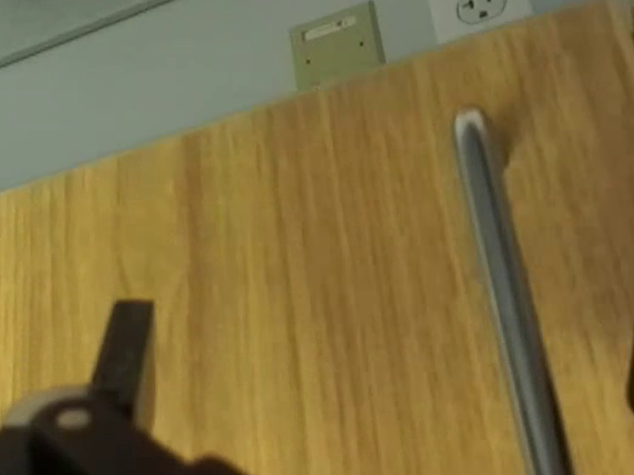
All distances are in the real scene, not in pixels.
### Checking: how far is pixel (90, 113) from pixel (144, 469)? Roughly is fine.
72 centimeters

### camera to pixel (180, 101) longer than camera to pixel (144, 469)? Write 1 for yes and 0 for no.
1

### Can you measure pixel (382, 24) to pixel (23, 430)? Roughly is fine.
63 centimeters

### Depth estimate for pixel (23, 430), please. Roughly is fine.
12 centimeters

